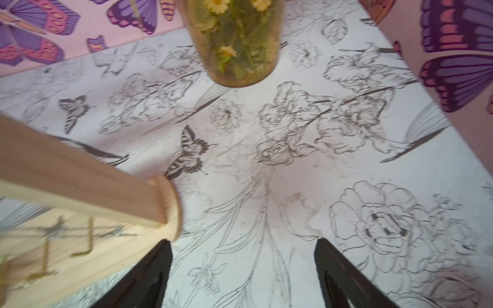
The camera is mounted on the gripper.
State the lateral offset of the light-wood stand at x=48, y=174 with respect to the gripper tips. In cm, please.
My estimate is 11.8 centimeters left.
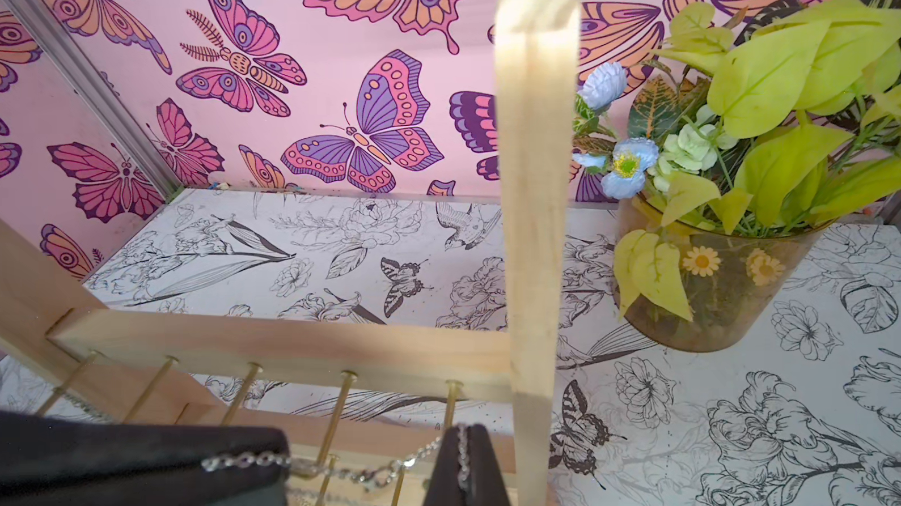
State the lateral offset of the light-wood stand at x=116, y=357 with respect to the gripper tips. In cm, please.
My estimate is 15.1 centimeters left.
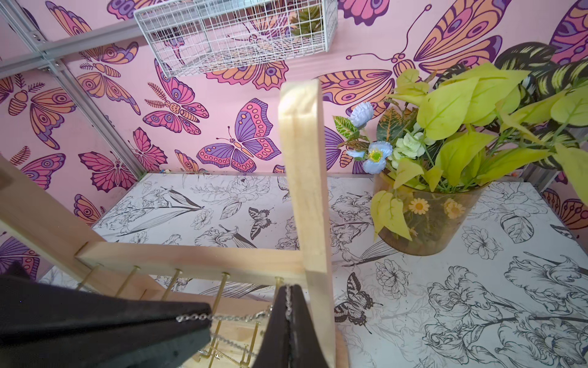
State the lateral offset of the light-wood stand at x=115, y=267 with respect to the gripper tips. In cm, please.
My estimate is 14.7 centimeters left.
